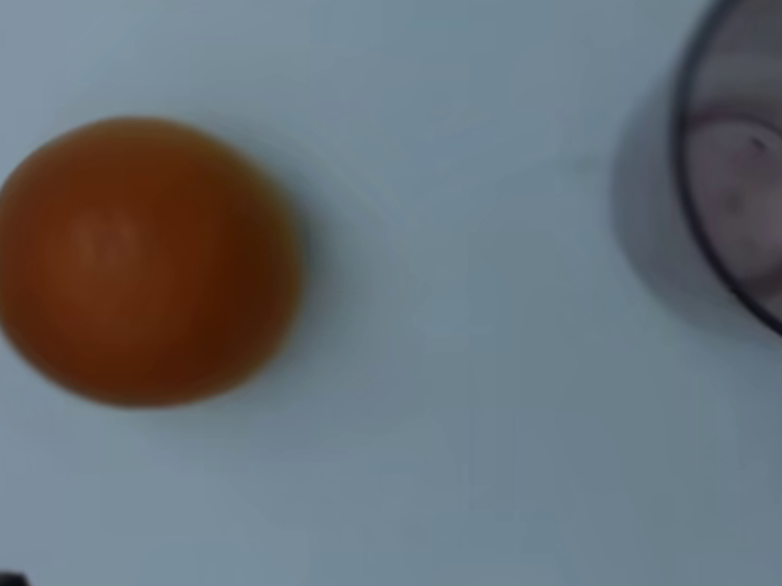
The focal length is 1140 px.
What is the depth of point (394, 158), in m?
0.287
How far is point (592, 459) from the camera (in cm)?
29.9
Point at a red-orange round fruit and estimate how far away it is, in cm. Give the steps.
Position in the image: (141, 250)
Edges: (143, 118), (143, 404)
Size in the image = 404 - 118 = 286 px
True size: about 6.0 cm
Depth = focal length * true size / size in the image = 1140 * 6.0 / 286 = 23.9 cm
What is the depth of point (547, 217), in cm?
29.1
